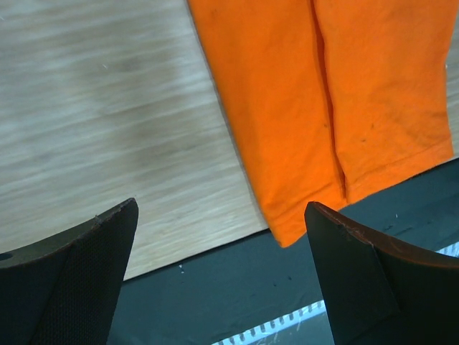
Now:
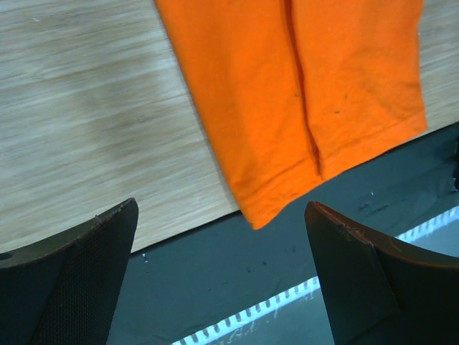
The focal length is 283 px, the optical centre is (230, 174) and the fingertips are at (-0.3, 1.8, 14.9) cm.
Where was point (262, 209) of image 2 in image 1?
[289, 229]
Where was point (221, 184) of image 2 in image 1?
[253, 204]
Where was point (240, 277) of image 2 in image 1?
[267, 290]
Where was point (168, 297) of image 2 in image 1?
[200, 306]
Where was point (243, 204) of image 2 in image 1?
[272, 224]
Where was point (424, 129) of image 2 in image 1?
[450, 156]
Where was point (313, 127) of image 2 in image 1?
[340, 154]
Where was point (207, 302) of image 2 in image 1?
[235, 312]
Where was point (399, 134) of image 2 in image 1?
[425, 161]
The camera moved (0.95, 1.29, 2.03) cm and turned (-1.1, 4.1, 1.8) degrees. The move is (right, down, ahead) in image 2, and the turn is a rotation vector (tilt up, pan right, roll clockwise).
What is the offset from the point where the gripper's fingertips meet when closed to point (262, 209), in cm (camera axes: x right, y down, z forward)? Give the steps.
Match in image 1: (289, 229)
Lens distortion: small
Corrected for the turn = (289, 229) rotated by (1.1, -4.1, -1.8) degrees = (270, 221)
Disparity in y = 221 - 209 = 12 px
Pixels from centre = 221 - 174 = 47 px
Depth = (focal length * move down - pixels from centre * move ahead) / disparity = (283 * 1.29 - 47 * 2.03) / 12 = (365.07 - 95.41) / 12 = 269.66 / 12 = 22.5 cm
Right of the camera = (x - centre x) * depth / focal length = (262 - 230) * 22.5 / 283 = 2.5 cm
Down from the camera = (y - centre y) * depth / focal length = (209 - 174) * 22.5 / 283 = 2.8 cm
Offset = (right, down, depth) - fingertips = (2.5, 2.8, 22.5) - (-0.3, 1.8, 14.9) = (2.8, 1.0, 7.6) cm
Between the fingers? no
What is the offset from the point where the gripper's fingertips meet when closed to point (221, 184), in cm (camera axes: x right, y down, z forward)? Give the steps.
Match in image 1: (253, 204)
Lens distortion: small
Corrected for the turn = (253, 204) rotated by (1.1, -4.1, -1.8) degrees = (234, 198)
Disparity in y = 198 - 184 = 14 px
Pixels from centre = 198 - 174 = 24 px
Depth = (focal length * move down - pixels from centre * move ahead) / disparity = (283 * 1.29 - 24 * 2.03) / 14 = (365.07 - 48.72) / 14 = 316.35 / 14 = 22.6 cm
Right of the camera = (x - centre x) * depth / focal length = (221 - 230) * 22.6 / 283 = -0.7 cm
Down from the camera = (y - centre y) * depth / focal length = (184 - 174) * 22.6 / 283 = 0.8 cm
Offset = (right, down, depth) - fingertips = (-0.7, 0.8, 22.6) - (-0.3, 1.8, 14.9) = (-0.4, -1.0, 7.7) cm
Between the fingers? no
